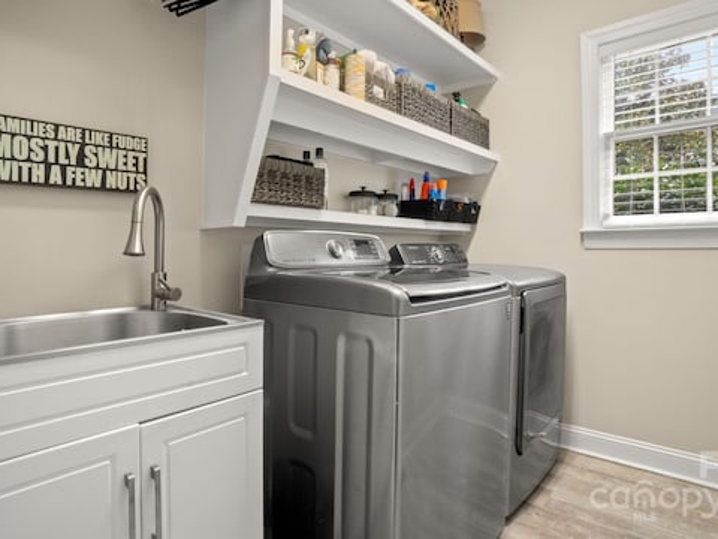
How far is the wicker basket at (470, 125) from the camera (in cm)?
264.8
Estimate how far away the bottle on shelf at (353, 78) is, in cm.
189.2
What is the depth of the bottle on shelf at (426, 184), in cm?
261.1
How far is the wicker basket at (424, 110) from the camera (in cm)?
226.4
